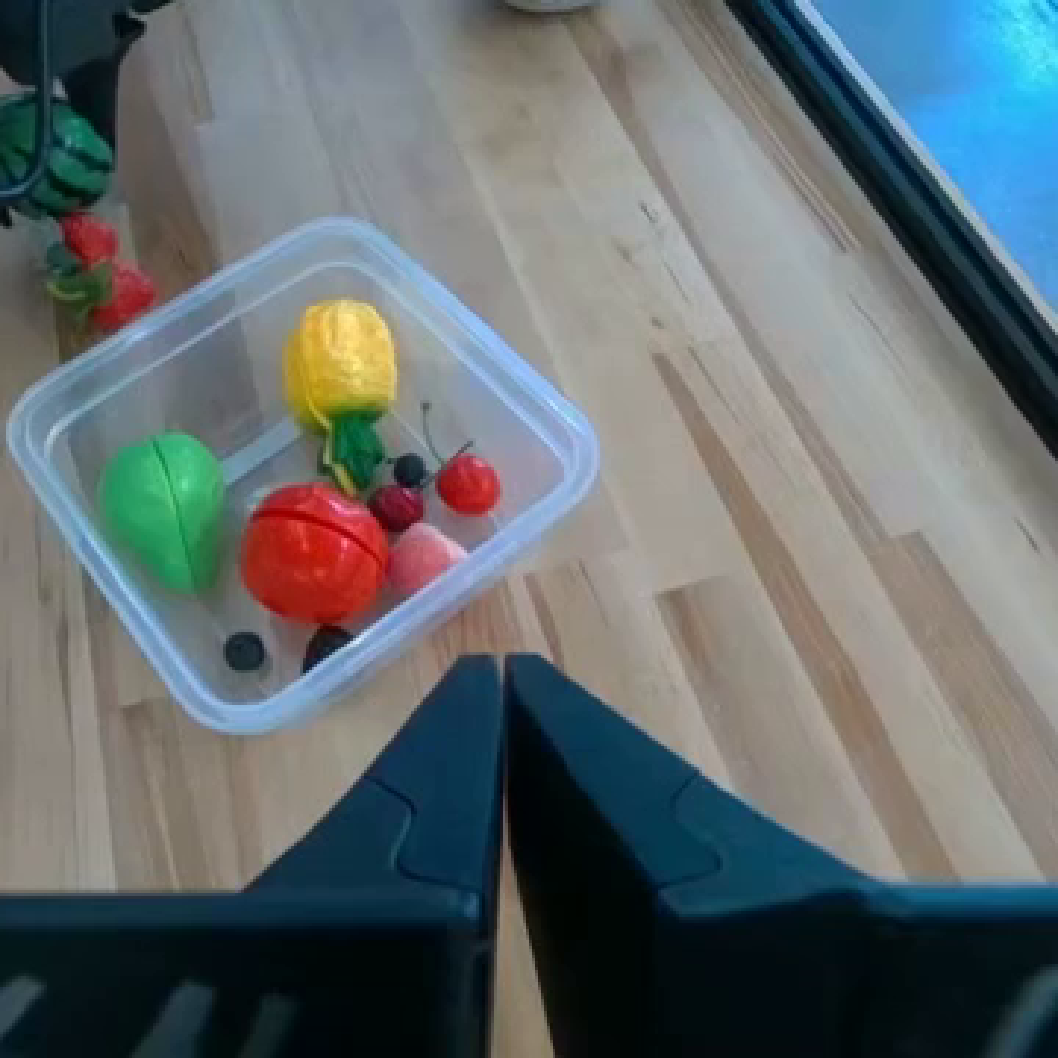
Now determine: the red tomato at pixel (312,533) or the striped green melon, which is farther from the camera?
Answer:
the striped green melon
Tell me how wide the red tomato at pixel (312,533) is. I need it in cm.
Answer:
about 5.3 cm
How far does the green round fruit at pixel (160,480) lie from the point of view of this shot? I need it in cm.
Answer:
about 37.0 cm
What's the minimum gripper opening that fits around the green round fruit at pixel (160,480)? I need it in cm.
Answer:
about 4.6 cm
